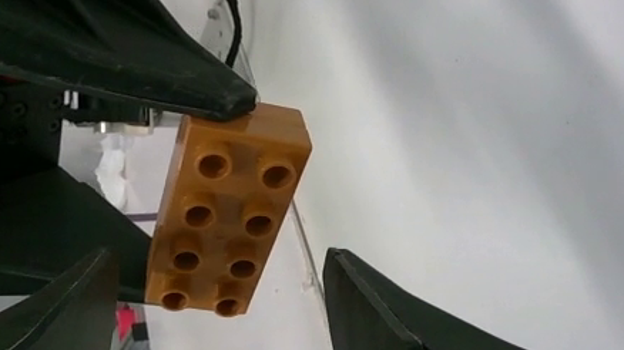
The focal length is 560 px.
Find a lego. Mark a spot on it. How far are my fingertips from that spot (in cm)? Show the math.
Where the fingertips would meet: pixel (220, 259), depth ≈ 14.9 cm
Lego: pixel (227, 214), depth ≈ 14.8 cm
Ahead = object depth − fingertip depth = 14.8 − 14.9 = -0.1 cm
Right of the fingertips ≈ 0.2 cm
Down from the fingertips ≈ -1.2 cm
Total distance = √(ahead² + right² + down²) = √((-0.1)² + 0.2² + (-1.2)²) = 1.2 cm
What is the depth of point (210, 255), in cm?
15.6
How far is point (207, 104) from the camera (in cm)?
13.5
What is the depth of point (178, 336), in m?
0.75
